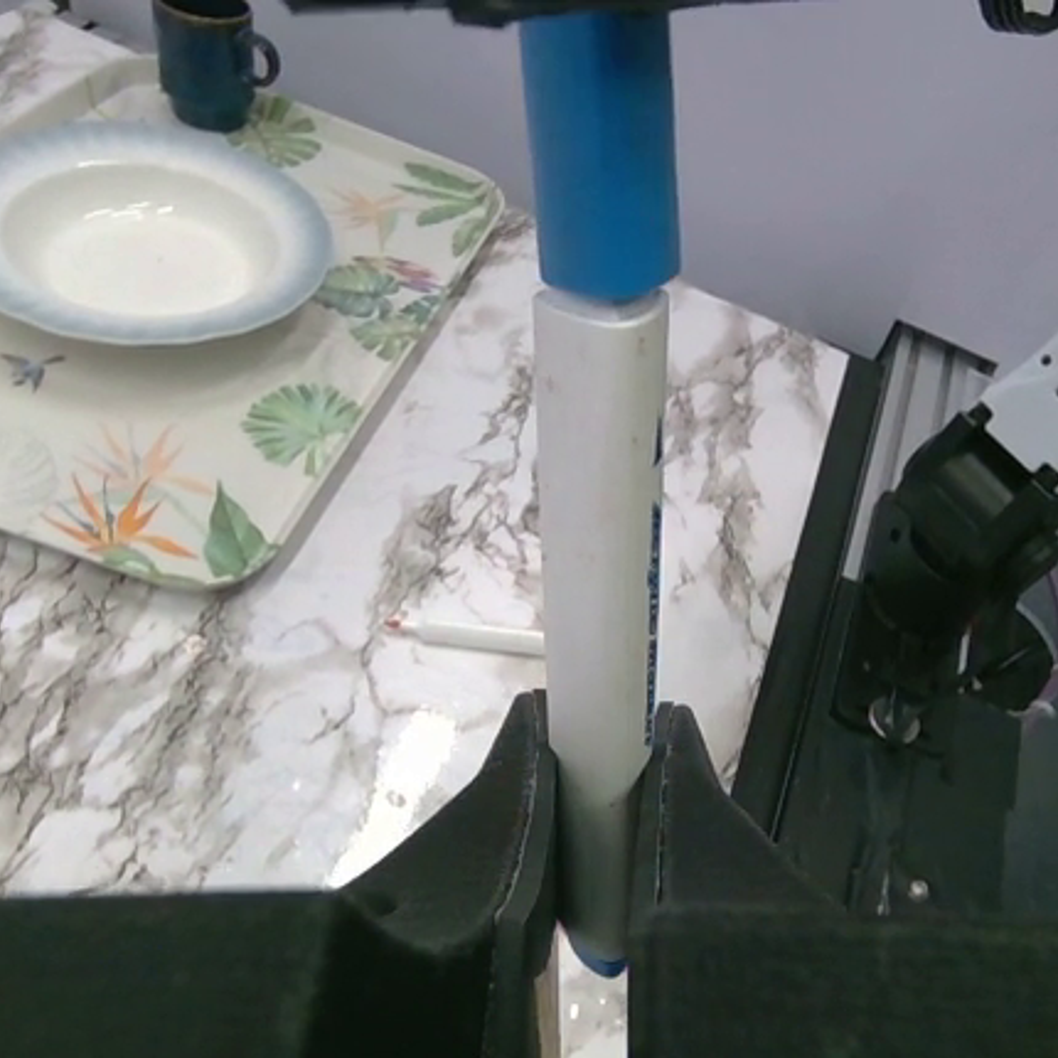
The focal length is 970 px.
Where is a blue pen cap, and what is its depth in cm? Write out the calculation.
Position in the image: (608, 148)
Opposite edges: (533, 163), (675, 153)
Size in the image = sqrt((675 - 533)^2 + (163 - 153)^2) = 142 px
True size ≈ 1.1 cm
Depth = focal length * true size / size in the image = 970 * 1.1 / 142 = 7.5 cm
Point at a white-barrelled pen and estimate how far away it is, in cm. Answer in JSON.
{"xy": [604, 616], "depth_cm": 9.7}
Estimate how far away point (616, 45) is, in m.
0.069
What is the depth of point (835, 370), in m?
0.747
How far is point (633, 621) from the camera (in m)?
0.099
